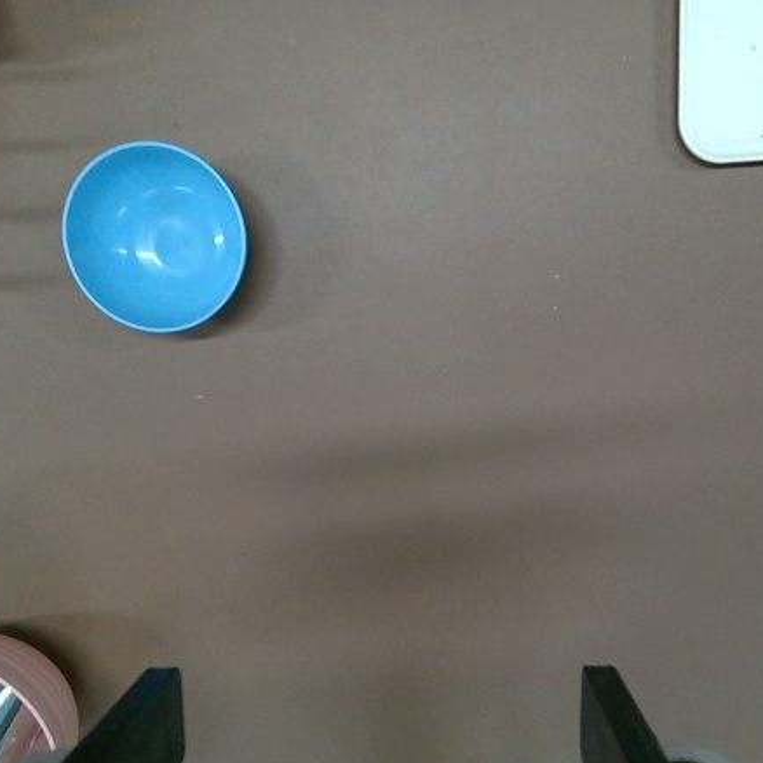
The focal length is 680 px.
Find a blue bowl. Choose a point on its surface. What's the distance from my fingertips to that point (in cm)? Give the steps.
Where the fingertips would meet: at (384, 680), depth ≈ 16.4 cm
Blue bowl: at (152, 222), depth ≈ 52.5 cm
Forward = object depth - fingertip depth = 52.5 - 16.4 = 36.1 cm
Right of the fingertips ≈ -20.5 cm
Down from the fingertips ≈ -22.1 cm
Distance = √(forward² + right² + down²) = √(36.1² + (-20.5)² + (-22.1)²) = 47.0 cm
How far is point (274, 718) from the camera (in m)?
0.629
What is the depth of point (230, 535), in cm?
59.2
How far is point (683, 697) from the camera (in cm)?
61.6
